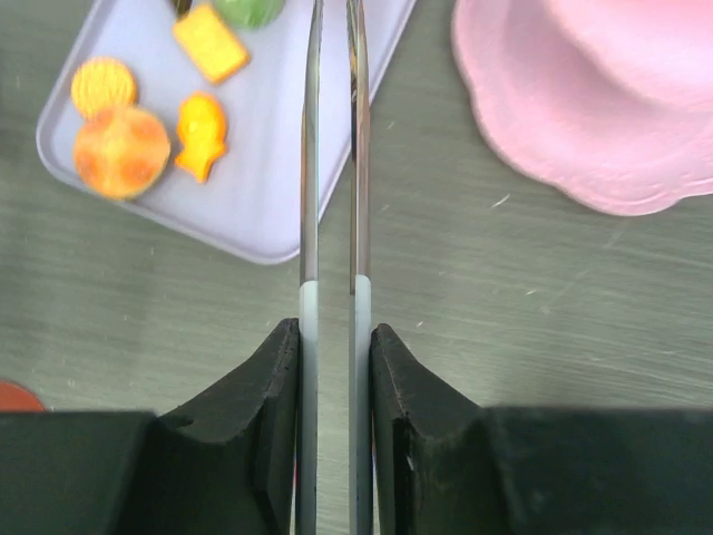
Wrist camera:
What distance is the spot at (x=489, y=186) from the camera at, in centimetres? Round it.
roughly 37 cm
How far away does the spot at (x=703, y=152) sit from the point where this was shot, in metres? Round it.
roughly 0.37 m
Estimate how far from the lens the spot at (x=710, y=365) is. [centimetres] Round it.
roughly 37 cm
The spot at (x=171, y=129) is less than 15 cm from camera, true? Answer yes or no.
no
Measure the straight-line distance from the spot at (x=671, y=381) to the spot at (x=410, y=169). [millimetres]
roughly 253 mm
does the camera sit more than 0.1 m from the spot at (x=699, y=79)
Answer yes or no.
yes
